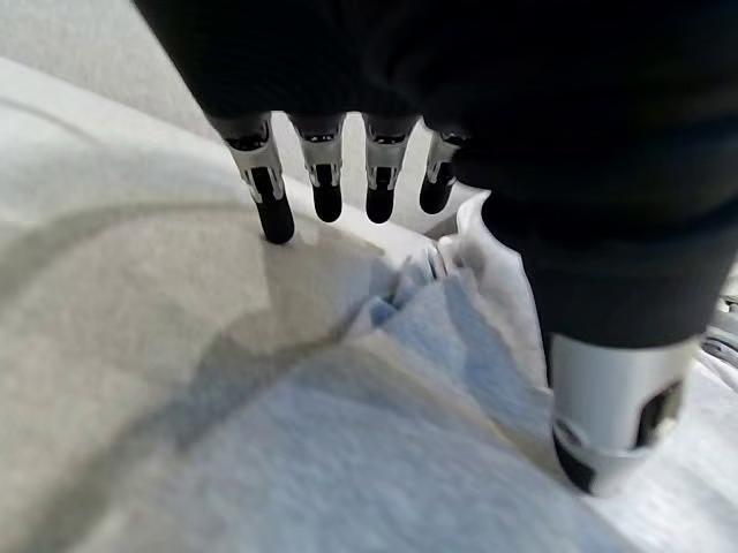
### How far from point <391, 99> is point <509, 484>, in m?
0.089

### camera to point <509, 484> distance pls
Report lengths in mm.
84

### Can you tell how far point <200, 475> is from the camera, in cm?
6.2

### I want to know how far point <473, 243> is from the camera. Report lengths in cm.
17.3

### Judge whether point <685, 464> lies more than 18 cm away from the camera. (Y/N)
N.

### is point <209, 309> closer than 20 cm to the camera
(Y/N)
Y.

